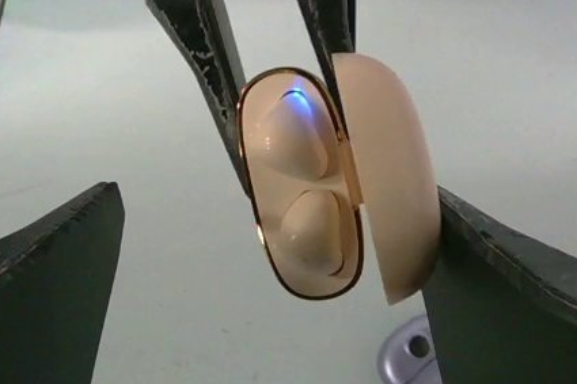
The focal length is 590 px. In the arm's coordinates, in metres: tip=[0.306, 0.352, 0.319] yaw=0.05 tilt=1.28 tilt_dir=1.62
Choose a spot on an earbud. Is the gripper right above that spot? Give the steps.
Earbud: pixel (288, 145)
Going straight down, the gripper lands at: (264, 194)
Offset right in the image ≈ 0.005 m
Offset up in the image ≈ 0.002 m
Image right, in the arm's axes = (cos(yaw), sin(yaw)) = (cos(0.05), sin(0.05)) = (0.999, 0.050)
Image up, in the arm's axes = (-sin(yaw), cos(yaw)) = (-0.050, 0.999)
Move = offset right * image right + offset up * image up = 0.005 * (0.999, 0.050) + 0.002 * (-0.050, 0.999) = (0.005, 0.002) m
New position = tip + move = (0.306, 0.352) + (0.005, 0.002) = (0.311, 0.354) m
Length of the move = sqrt(0.005^2 + 0.002^2) = 0.005 m
Lined up (within 0.02 m)? 0.005 < 0.02, so yes
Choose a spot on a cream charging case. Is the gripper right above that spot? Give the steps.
Cream charging case: pixel (323, 166)
Going straight down, the gripper lands at: (264, 194)
Offset right in the image ≈ 0.013 m
Offset up in the image ≈ -0.002 m
Image right, in the arm's axes = (cos(yaw), sin(yaw)) = (cos(0.05), sin(0.05)) = (0.999, 0.050)
Image up, in the arm's axes = (-sin(yaw), cos(yaw)) = (-0.050, 0.999)
Move = offset right * image right + offset up * image up = 0.013 * (0.999, 0.050) + (-0.002) * (-0.050, 0.999) = (0.013, -0.001) m
New position = tip + move = (0.306, 0.352) + (0.013, -0.001) = (0.319, 0.351) m
Length of the move = sqrt(0.013^2 + (-0.001)^2) = 0.013 m
Lined up (within 0.02 m)? 0.013 < 0.02, so yes
